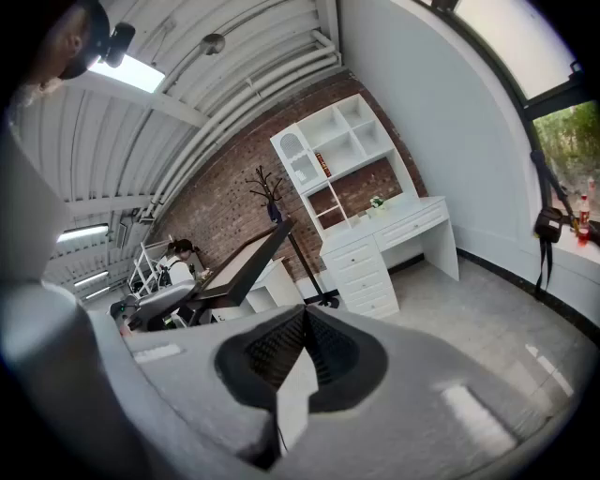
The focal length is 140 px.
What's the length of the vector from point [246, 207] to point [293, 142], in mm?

1080 millimetres

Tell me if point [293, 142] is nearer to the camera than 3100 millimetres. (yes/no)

Yes

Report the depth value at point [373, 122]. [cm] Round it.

109 centimetres

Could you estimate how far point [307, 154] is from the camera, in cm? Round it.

126 centimetres

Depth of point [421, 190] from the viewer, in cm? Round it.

138 centimetres

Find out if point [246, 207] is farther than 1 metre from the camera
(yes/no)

Yes

